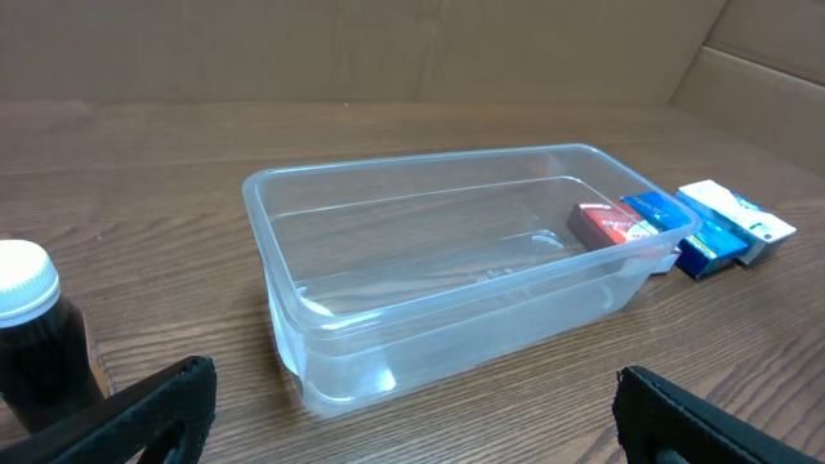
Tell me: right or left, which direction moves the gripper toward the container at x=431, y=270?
right
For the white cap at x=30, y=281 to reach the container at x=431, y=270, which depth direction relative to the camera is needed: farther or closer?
farther
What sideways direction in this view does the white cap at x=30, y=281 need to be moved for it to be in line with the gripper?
right
